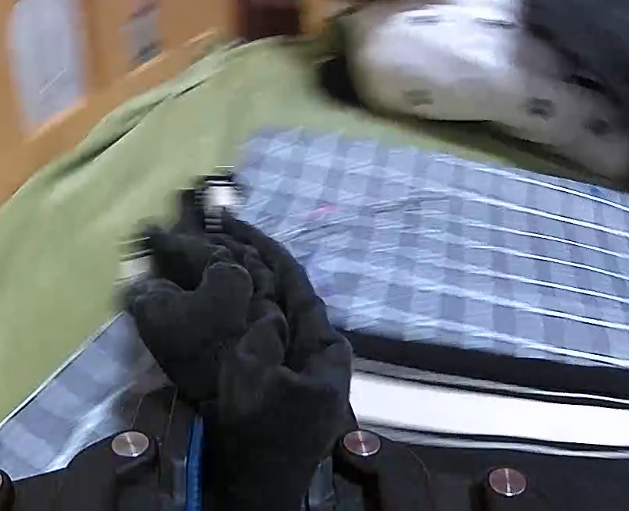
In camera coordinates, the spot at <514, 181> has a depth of 19.0 inches.
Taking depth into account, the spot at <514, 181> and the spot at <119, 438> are 19.3 inches apart.
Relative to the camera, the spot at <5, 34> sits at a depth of 14.3 inches.
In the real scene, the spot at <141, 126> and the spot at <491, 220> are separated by 17.1 inches, point to point.
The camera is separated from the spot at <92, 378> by 10.6 inches.
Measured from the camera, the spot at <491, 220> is 18.0 inches away.
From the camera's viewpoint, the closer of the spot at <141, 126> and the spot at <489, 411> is the spot at <489, 411>.
